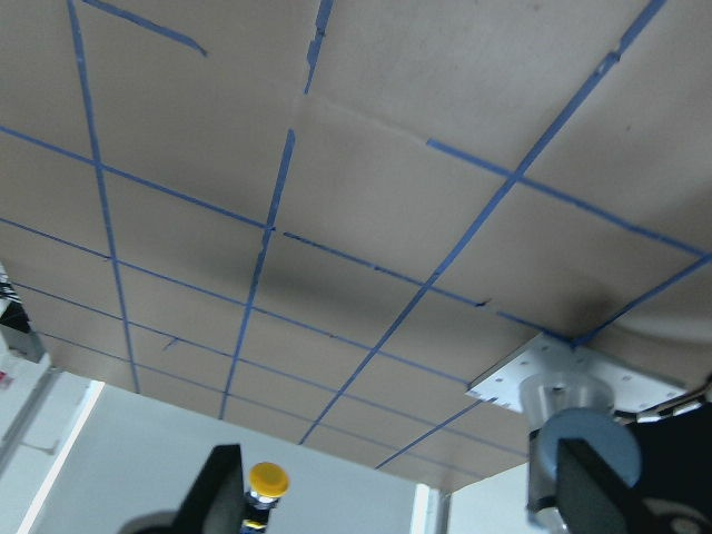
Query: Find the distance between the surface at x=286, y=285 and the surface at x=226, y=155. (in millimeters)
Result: 269
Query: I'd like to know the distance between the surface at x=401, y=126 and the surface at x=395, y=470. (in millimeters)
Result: 1223
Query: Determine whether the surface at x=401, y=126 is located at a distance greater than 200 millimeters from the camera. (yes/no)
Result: yes
